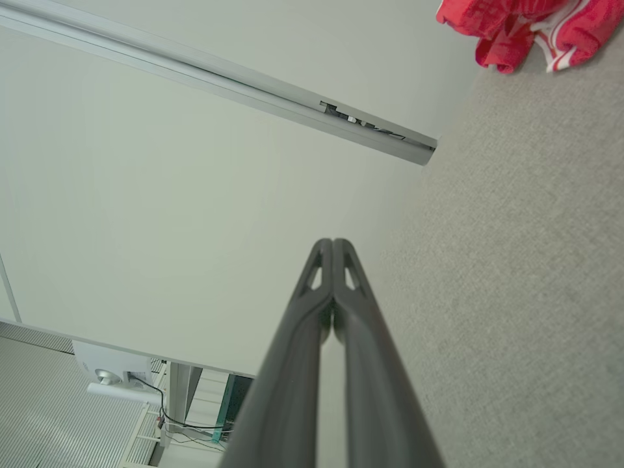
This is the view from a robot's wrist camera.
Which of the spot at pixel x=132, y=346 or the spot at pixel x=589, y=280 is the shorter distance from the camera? That's the spot at pixel x=589, y=280.
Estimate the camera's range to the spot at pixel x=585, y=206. Somewhere near 6.0in.
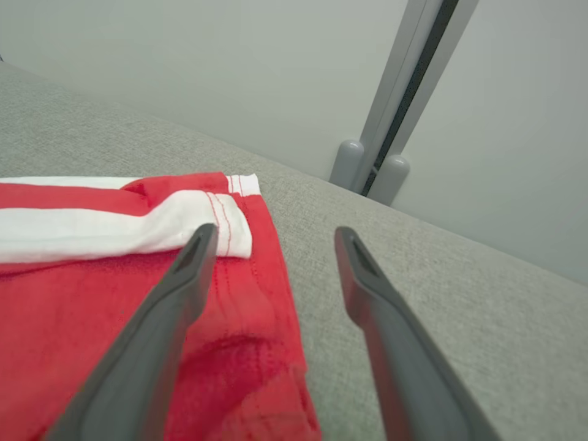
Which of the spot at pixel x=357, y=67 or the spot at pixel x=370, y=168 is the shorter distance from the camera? That's the spot at pixel x=357, y=67.
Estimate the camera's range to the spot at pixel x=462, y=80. Somewhere near 13.4in.
